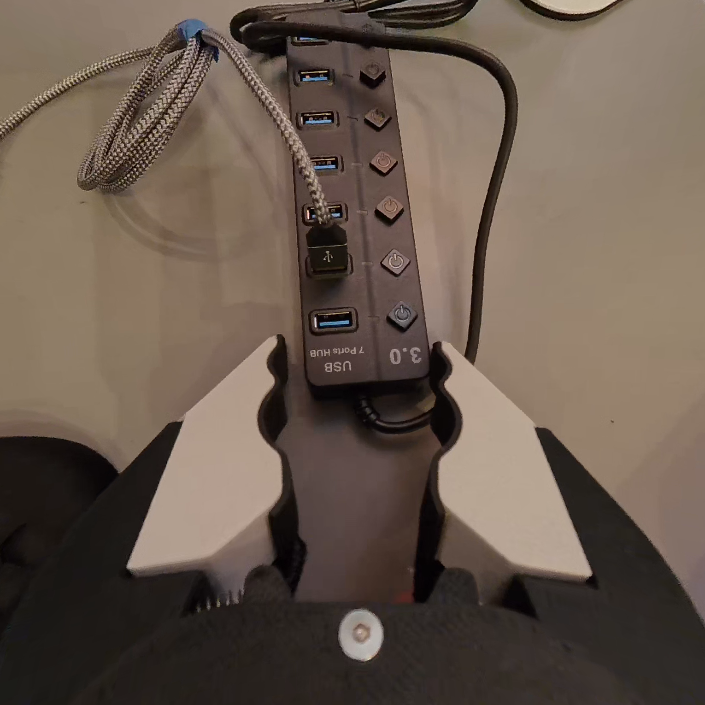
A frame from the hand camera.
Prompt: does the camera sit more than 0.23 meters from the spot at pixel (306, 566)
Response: No.

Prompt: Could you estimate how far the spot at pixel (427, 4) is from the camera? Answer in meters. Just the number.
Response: 0.198

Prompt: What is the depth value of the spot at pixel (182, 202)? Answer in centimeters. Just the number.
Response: 17.6

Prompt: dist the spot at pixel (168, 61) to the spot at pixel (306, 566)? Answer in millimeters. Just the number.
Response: 237

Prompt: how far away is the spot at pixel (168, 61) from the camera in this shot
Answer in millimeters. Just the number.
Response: 192

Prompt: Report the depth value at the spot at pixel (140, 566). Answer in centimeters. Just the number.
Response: 5.9

